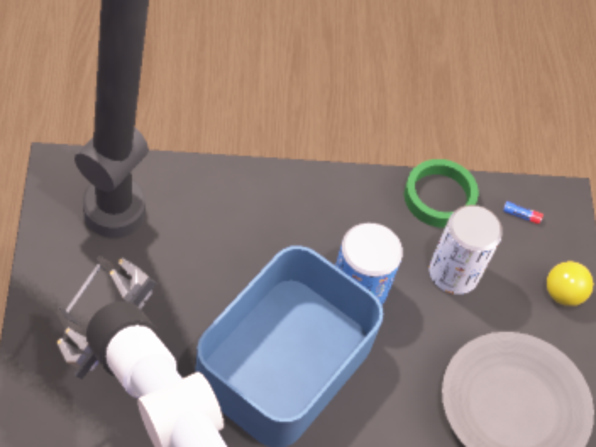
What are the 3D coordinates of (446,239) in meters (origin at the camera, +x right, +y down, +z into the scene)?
(0.182, 0.020, 1.448)

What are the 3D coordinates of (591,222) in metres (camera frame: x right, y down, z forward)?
(0.396, -0.002, 1.604)

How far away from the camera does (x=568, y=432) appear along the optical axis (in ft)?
4.69

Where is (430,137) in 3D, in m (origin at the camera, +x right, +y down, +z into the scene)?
(0.308, -0.200, 2.716)

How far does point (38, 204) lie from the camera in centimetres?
152.3

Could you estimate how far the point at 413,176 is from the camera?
5.190 ft

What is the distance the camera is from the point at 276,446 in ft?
4.53

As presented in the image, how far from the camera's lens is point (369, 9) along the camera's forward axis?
290.1 cm

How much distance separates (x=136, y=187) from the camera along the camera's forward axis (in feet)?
4.96

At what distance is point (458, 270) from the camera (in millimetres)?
1467

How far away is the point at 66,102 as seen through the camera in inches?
104.62

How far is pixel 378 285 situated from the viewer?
1.43m
